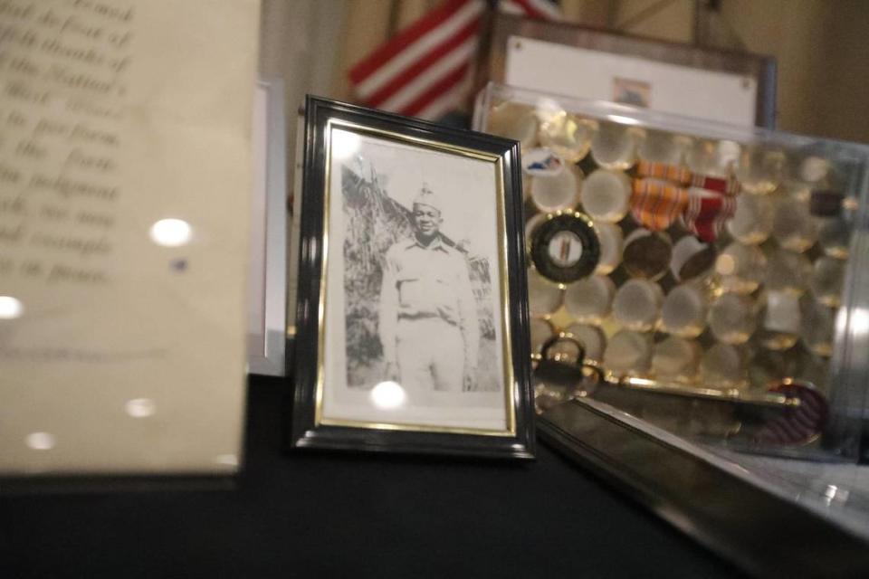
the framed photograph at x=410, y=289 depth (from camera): 0.41 meters
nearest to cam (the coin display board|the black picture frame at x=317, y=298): the black picture frame
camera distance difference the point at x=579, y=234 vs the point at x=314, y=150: 0.15 meters
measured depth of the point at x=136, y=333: 0.32 meters
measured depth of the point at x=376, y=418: 0.38 meters
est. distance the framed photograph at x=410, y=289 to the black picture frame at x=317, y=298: 0.05 meters
